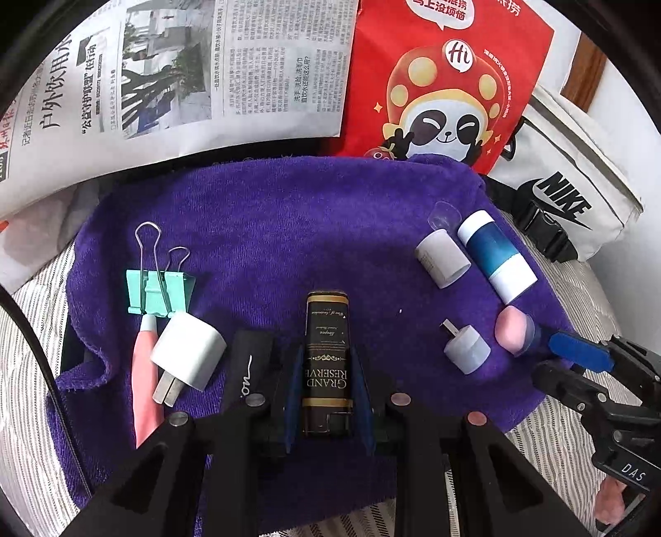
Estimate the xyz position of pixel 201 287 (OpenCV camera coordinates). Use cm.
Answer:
(-7.5, 0.0, 14.1)

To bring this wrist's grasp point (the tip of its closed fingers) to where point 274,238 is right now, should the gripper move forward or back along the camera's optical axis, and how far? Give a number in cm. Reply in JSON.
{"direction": "forward", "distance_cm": 3.8}

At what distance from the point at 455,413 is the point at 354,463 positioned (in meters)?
0.066

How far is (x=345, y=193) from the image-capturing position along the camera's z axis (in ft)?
0.637

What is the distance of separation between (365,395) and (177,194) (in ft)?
0.566

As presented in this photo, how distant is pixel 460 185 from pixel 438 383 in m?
0.186

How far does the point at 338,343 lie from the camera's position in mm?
121

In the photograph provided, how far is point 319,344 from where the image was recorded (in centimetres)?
12.1

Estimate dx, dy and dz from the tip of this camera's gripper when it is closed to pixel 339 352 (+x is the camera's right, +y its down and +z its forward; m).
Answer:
(0.007, -0.003, -0.011)

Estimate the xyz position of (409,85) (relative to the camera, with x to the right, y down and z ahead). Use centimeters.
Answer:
(6.8, -16.4, 15.0)

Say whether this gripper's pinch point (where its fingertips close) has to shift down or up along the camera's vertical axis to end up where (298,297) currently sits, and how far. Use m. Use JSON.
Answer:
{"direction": "up", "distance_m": 0.029}

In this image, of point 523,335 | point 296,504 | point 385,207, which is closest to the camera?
point 296,504

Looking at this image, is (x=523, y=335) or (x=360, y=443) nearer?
(x=360, y=443)

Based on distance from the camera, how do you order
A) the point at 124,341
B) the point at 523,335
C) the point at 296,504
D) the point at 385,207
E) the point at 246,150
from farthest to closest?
1. the point at 385,207
2. the point at 246,150
3. the point at 523,335
4. the point at 124,341
5. the point at 296,504

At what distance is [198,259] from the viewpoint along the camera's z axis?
151mm

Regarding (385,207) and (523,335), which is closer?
(523,335)

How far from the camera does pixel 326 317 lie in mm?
128

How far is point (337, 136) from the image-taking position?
0.559ft

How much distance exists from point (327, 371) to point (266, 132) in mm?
153

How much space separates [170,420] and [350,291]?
0.121 metres

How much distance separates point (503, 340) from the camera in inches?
5.50

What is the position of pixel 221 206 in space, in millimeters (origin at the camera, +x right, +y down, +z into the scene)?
(-75, -58, 165)

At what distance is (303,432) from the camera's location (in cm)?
10.0

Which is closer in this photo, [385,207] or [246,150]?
[246,150]

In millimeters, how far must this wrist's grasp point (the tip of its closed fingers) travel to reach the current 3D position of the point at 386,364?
35

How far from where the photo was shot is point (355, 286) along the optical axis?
0.518ft

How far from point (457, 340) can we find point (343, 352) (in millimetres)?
67
